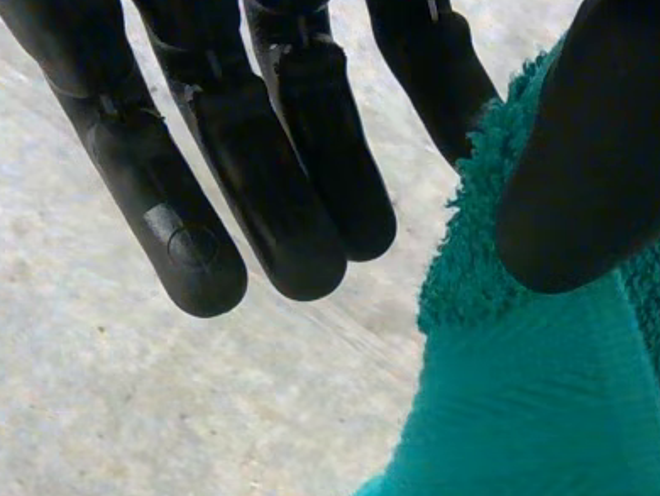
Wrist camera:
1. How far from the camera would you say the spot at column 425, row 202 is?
0.71 m
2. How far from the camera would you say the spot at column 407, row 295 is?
0.68 m
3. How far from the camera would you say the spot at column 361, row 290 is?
0.67 m
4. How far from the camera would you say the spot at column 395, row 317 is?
0.67 m
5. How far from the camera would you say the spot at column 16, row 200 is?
0.63 m
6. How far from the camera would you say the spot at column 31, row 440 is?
0.58 m
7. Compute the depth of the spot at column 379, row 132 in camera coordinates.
0.72 m
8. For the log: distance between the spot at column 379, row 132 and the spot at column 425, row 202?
0.09 m
